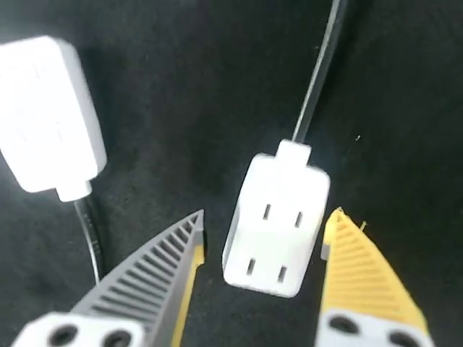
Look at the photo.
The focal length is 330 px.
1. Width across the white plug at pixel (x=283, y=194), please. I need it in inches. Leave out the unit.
1.2
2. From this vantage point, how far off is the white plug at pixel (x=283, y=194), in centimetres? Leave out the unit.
11.6
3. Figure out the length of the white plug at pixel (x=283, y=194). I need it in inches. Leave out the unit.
2.2
